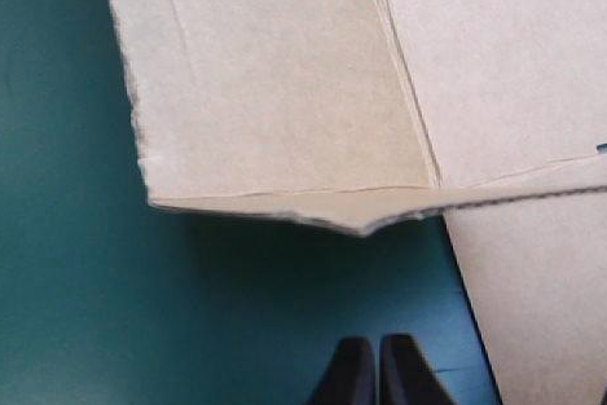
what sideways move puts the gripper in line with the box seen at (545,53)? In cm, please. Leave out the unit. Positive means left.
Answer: -6.3
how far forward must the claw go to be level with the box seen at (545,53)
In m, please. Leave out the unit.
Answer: 0.139
